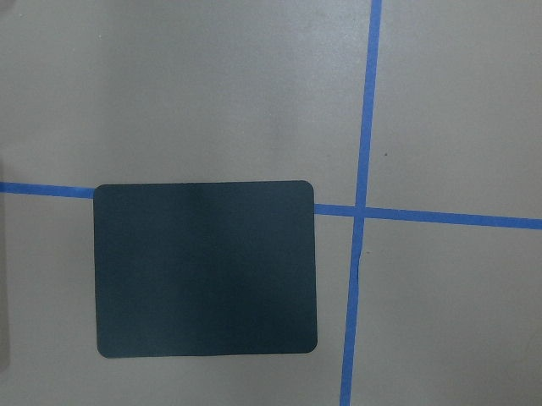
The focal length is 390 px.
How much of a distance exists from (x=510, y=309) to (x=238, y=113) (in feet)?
1.063

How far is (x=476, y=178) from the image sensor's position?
376 mm

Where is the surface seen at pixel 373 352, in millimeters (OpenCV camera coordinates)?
(98, 145, 376)

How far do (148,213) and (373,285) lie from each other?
8.90 inches

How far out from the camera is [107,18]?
0.369 meters

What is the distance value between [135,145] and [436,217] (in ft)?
0.970

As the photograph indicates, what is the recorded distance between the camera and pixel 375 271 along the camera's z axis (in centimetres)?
37.6

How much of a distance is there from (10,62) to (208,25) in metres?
0.191

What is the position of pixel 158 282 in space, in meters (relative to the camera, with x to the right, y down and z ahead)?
(-0.107, 0.077, 0.371)

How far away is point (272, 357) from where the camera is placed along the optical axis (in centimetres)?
37.5

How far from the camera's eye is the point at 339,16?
37.3cm

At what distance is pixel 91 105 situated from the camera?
36.9 centimetres

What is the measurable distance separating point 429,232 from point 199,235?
0.221 meters

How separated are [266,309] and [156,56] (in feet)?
0.864

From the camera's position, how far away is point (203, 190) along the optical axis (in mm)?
371

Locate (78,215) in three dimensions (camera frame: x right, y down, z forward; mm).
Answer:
(-183, 13, 370)

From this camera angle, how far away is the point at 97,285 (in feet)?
1.216

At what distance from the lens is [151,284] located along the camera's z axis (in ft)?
1.218
